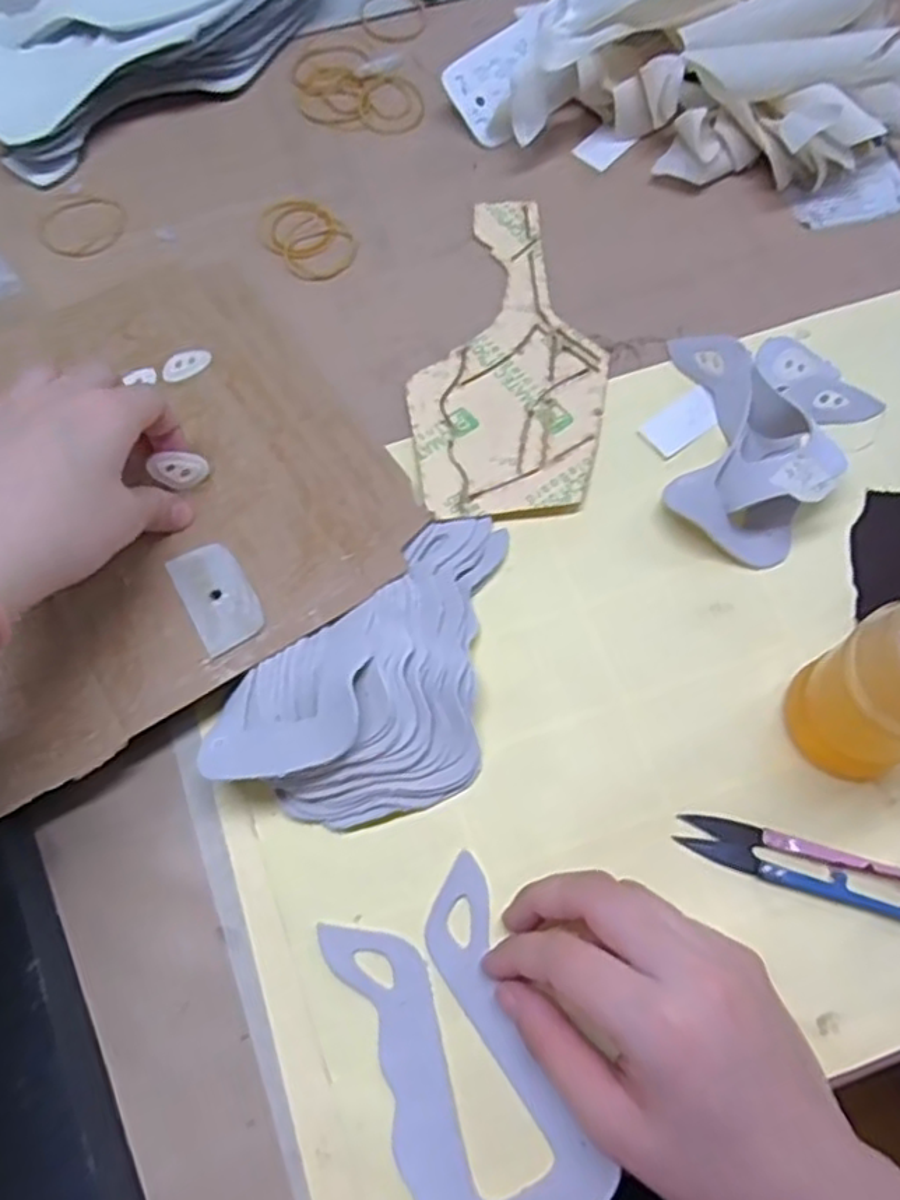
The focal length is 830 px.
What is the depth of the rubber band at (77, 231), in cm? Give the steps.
Opposite edges: (39, 227), (125, 227)
Physical size ≈ 4.8 cm
Size in the image = 125 - 39 = 86 px
Depth = focal length × physical size / size in the image = 830 × 4.8 / 86 = 46.3 cm
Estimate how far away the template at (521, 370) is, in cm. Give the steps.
Opposite edges: (506, 201), (506, 516)
Physical size ≈ 16.3 cm
Size in the image = 516 - 201 = 315 px
Depth = focal length × physical size / size in the image = 830 × 16.3 / 315 = 42.9 cm
